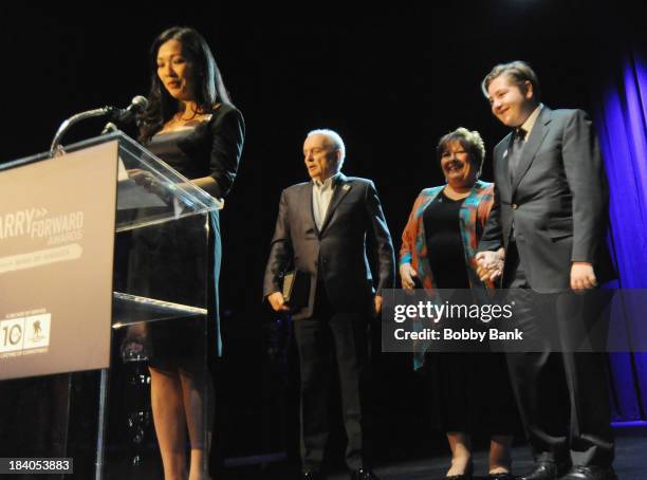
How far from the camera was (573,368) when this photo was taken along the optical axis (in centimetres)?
203

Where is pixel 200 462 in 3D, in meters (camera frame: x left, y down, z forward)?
(0.29, 0.53, 1.63)

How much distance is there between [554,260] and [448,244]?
27.0 inches

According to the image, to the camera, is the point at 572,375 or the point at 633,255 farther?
the point at 633,255

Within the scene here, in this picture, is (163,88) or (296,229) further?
(296,229)

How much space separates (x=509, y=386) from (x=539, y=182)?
2.89 ft

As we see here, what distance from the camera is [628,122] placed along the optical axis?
5.08 m

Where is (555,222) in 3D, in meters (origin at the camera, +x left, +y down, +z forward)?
(-0.73, -0.05, 2.16)

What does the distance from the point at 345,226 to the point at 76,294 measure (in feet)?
5.51

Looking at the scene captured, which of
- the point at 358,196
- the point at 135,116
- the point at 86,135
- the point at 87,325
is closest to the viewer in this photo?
the point at 87,325

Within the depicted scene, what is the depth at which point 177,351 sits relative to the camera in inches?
64.1

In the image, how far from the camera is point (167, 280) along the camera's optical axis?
4.93 ft

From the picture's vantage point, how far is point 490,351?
104 inches

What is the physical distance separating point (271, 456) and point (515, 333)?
2.77 metres

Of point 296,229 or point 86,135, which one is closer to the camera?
point 296,229

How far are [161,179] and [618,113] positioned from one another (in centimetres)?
447

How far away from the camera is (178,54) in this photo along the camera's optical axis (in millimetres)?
2143

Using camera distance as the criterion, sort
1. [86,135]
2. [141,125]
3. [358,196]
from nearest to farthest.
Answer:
[141,125]
[358,196]
[86,135]

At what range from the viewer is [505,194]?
236 centimetres

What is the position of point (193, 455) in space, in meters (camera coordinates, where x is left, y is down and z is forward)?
(0.31, 0.51, 1.63)

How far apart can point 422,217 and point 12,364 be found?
1917 mm

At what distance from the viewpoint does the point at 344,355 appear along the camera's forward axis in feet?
8.64

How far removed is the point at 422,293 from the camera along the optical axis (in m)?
2.83
